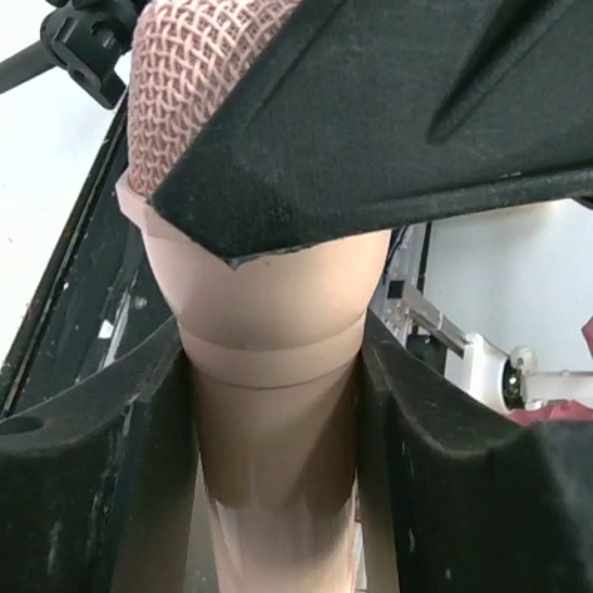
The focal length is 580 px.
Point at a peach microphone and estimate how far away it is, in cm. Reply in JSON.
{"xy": [269, 326], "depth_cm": 9.5}
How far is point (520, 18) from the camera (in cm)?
7.1
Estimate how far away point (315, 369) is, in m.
0.104
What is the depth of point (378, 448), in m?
0.089
